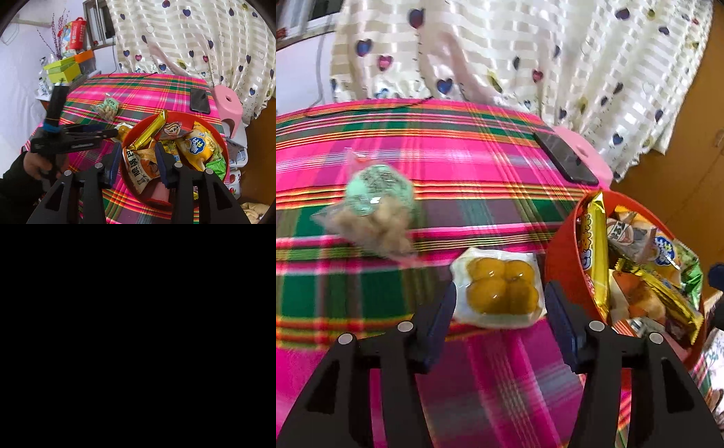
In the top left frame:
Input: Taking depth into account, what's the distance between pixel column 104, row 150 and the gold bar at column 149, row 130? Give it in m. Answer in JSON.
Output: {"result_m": 0.128}
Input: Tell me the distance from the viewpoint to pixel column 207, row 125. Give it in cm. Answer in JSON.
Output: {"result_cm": 21.0}
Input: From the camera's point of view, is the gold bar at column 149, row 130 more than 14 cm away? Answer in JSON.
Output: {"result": true}
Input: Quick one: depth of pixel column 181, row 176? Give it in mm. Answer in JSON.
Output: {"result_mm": 62}
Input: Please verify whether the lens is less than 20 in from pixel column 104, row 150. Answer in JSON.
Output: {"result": true}
